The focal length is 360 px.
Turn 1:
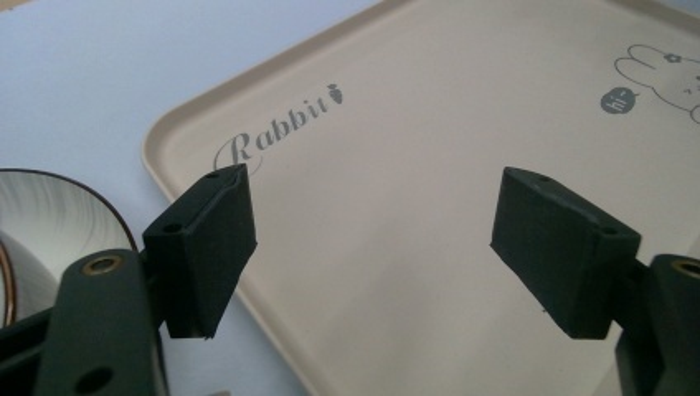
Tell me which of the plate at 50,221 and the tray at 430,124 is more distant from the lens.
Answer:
the tray
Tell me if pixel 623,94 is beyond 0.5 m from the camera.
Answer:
no
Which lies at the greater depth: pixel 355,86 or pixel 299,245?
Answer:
pixel 355,86
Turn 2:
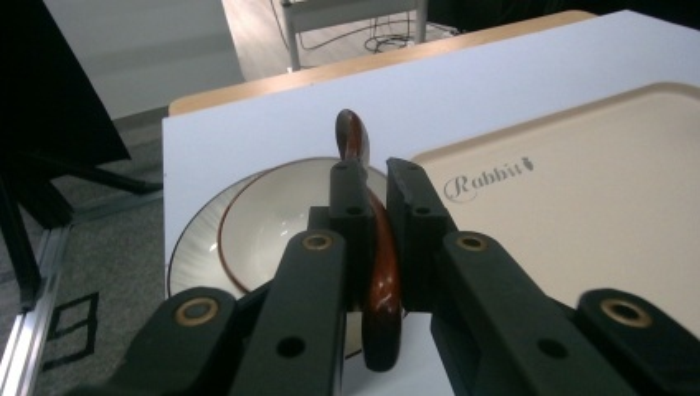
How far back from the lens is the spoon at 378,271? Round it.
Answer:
about 0.09 m
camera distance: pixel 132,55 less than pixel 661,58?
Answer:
no
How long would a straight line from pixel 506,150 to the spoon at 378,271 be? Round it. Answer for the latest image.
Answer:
about 0.32 m
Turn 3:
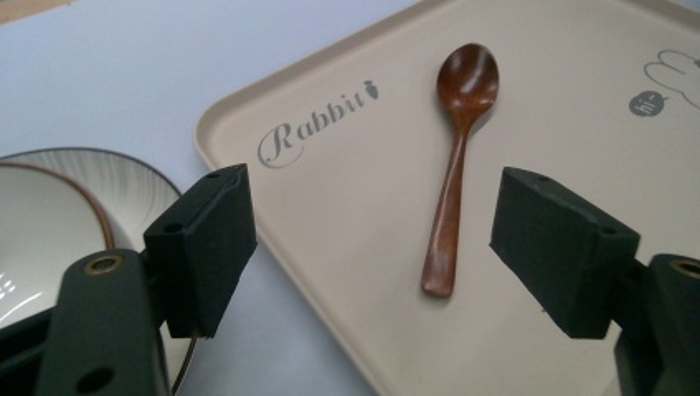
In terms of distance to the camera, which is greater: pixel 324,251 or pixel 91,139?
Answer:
pixel 91,139
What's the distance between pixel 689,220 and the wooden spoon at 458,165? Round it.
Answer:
about 0.13 m
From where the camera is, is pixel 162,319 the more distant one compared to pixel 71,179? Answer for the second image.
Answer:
no
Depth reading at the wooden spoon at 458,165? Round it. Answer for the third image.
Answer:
about 0.21 m
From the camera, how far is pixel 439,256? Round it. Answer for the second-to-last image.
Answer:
about 0.08 m
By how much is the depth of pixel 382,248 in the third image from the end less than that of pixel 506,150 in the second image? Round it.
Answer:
0.18 m
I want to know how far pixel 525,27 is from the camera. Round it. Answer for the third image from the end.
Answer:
about 0.29 m
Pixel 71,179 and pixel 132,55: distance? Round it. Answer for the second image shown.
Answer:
about 0.58 m
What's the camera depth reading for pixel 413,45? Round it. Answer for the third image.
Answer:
about 0.29 m
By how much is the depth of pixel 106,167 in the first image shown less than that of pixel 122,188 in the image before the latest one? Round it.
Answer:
1.09 m
